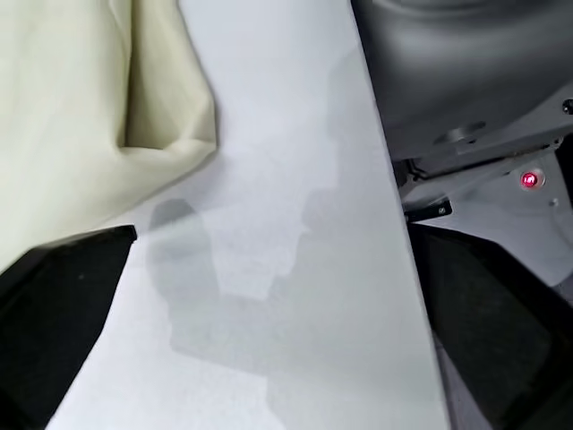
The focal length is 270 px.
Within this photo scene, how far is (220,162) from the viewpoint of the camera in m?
0.106

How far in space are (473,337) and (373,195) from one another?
4.5cm

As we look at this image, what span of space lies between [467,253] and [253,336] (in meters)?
0.073

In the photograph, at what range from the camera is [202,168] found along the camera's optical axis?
10.8 cm

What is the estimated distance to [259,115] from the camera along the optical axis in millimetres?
101

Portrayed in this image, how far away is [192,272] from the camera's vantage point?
108 millimetres

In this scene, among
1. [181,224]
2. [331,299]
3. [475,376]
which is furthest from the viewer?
[181,224]

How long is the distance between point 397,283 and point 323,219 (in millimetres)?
30

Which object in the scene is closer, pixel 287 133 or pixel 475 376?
pixel 475 376

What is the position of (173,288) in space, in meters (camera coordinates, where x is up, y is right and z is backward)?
(-0.026, -0.045, -0.110)

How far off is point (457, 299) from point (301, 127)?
0.231 feet

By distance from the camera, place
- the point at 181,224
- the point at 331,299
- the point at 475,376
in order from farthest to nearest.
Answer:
1. the point at 181,224
2. the point at 331,299
3. the point at 475,376

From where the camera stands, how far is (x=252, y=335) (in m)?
0.099

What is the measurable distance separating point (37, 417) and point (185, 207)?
0.074m

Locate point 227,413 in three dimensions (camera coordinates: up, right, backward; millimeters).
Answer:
(-69, -21, -99)

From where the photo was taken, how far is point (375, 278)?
0.079 meters

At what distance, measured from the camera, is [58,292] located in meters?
0.063

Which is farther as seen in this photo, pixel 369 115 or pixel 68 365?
pixel 369 115

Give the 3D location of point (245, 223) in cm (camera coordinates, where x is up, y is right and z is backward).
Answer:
(0.1, -1.5, -10.2)

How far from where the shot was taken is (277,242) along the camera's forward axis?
0.098m

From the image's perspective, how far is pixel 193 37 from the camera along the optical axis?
0.109m

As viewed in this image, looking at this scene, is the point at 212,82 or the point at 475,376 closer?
the point at 475,376

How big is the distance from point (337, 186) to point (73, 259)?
3.05 inches
